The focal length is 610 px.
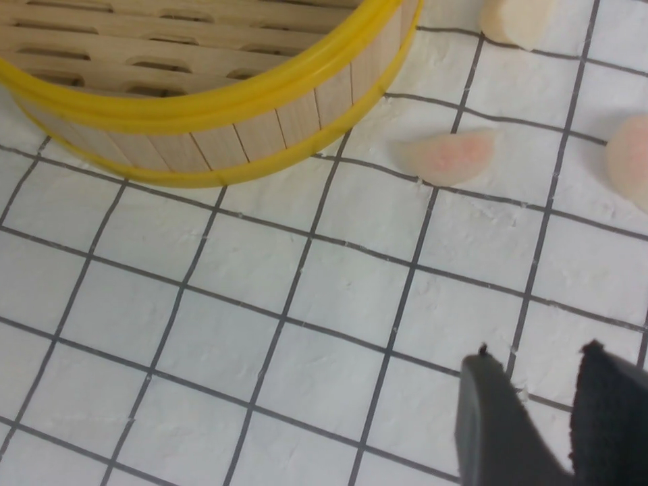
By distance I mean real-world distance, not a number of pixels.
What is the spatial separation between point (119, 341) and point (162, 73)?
125mm

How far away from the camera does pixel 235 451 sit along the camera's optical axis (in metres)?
0.253

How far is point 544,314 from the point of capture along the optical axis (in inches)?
10.32

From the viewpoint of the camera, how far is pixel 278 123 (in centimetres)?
25.9

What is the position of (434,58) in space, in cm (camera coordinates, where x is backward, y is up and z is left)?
(-30.8, 9.1, -5.4)

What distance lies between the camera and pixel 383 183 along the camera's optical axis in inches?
11.34

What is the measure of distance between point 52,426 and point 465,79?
0.816 ft

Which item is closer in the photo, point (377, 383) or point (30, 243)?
point (377, 383)

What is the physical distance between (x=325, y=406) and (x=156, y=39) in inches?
7.46

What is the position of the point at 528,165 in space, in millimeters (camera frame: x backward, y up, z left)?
(-286, 36, -93)

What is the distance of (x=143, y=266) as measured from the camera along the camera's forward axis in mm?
284

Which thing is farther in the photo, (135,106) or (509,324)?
(509,324)

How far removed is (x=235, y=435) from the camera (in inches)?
10.03

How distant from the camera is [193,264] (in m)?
0.282

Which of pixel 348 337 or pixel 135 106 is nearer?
pixel 135 106

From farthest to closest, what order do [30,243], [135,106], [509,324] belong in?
[30,243] → [509,324] → [135,106]

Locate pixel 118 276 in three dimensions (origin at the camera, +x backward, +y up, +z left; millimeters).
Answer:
(-284, -16, 96)

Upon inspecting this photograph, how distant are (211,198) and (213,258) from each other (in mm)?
31

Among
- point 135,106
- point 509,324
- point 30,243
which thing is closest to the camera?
point 135,106

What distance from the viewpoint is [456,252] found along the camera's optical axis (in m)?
0.275

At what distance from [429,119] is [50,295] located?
0.649 ft

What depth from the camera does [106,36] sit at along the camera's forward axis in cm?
29.4

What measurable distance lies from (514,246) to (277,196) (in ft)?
0.359
